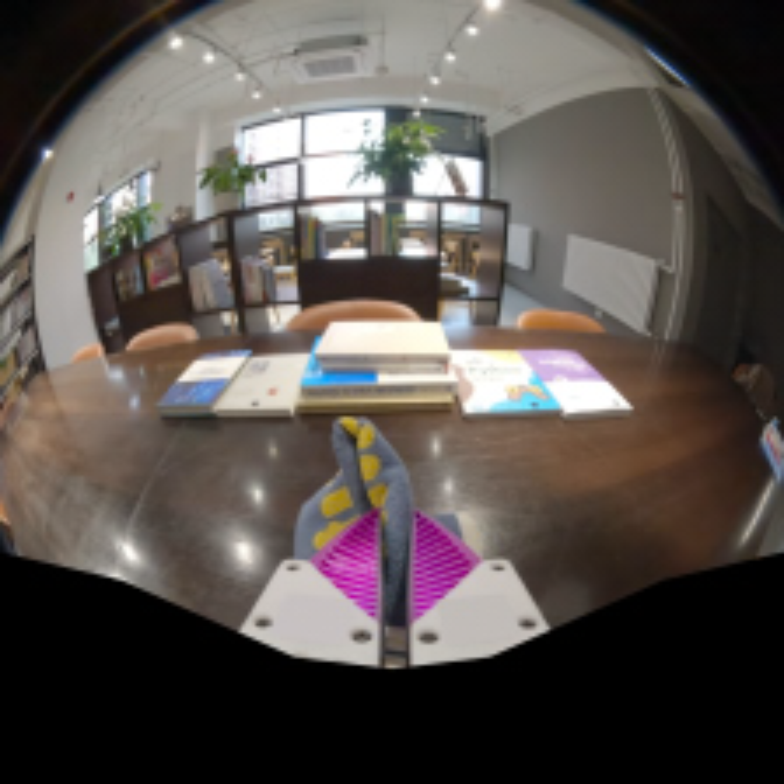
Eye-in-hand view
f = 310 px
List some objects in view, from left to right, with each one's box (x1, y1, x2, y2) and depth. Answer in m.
- dark wooden bookshelf: [88, 196, 508, 354]; 1.489 m
- orange chair: [126, 322, 200, 354]; 0.856 m
- blue book: [158, 350, 252, 416]; 0.523 m
- green potted plant: [200, 147, 266, 196]; 1.331 m
- white book: [214, 354, 308, 416]; 0.543 m
- orange chair: [287, 301, 420, 332]; 0.870 m
- beige book: [298, 392, 455, 416]; 0.497 m
- blue book: [301, 336, 458, 396]; 0.494 m
- white book: [315, 322, 452, 374]; 0.521 m
- green potted plant: [346, 119, 444, 196]; 1.191 m
- orange chair: [518, 308, 606, 332]; 0.899 m
- purple book: [522, 350, 634, 420]; 0.525 m
- white radiator: [564, 234, 658, 332]; 2.107 m

